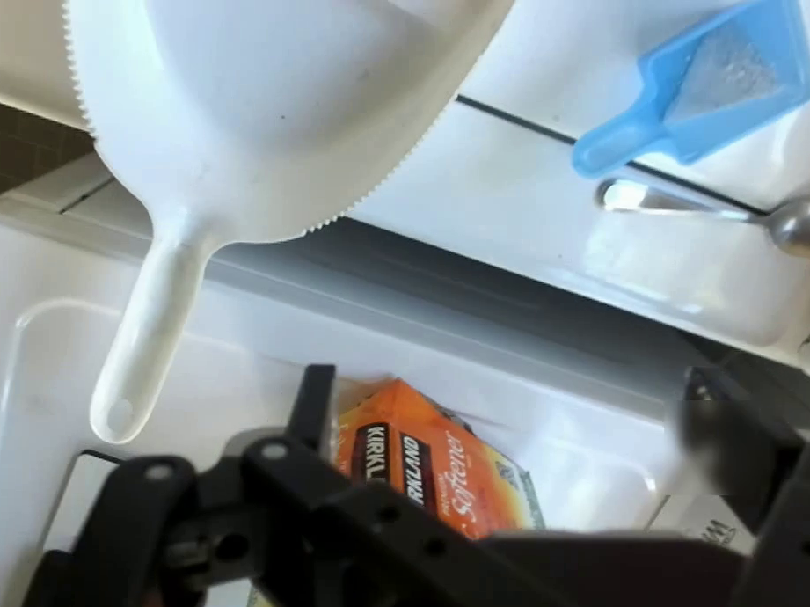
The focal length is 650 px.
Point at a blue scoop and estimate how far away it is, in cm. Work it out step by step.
Position in the image: (730, 73)
Endpoints: (665, 43), (718, 148)
Span in the image = √((718 − 665)² + (148 − 43)²) = 118 px
Real span ≈ 6.4 cm
Depth = focal length × real span / span in the image = 650 × 6.4 / 118 = 35.3 cm
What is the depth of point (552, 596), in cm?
7.4
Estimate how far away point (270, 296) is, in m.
0.407
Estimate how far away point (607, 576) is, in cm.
8.8
